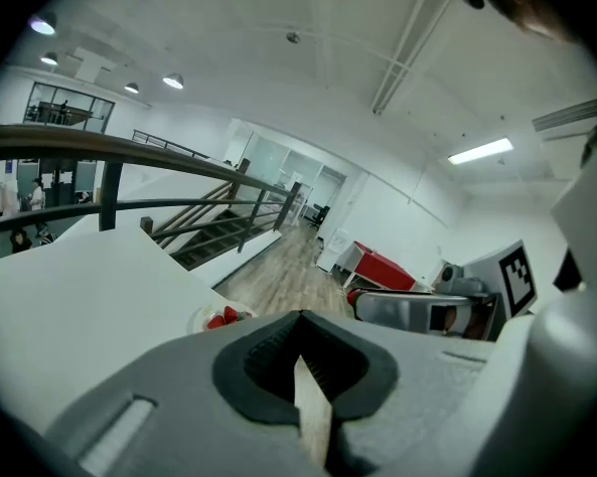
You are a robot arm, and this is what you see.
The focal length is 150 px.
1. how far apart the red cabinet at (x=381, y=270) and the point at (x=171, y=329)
I'd say 2.77 m.
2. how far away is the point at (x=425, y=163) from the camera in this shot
That's 2.52 m.
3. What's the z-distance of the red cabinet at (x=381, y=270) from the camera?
Roughly 2.40 m.
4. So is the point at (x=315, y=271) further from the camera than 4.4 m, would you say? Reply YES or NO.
NO
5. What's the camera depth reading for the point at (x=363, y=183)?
2.90 m or so.
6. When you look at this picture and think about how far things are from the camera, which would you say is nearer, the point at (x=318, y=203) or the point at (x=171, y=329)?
The point at (x=171, y=329), by the look of it.
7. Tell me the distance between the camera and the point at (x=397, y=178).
The camera is 2.71 m from the point at (x=397, y=178).
